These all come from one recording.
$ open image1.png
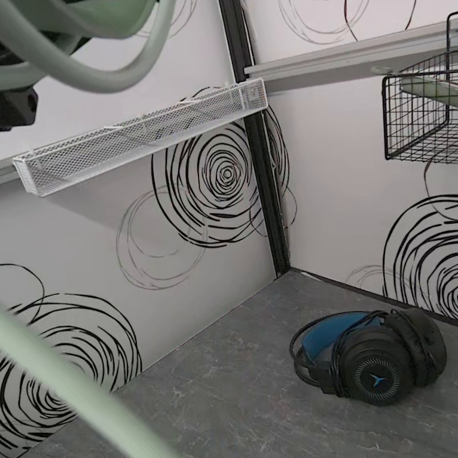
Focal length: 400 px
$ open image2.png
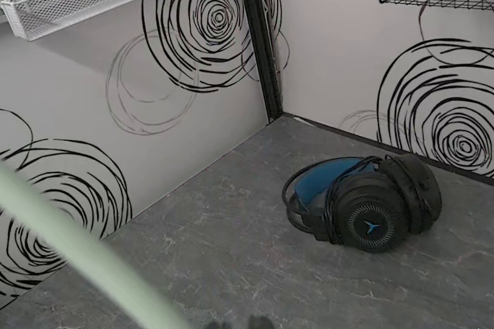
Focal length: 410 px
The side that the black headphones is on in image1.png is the right.
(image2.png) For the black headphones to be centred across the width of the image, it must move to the left.
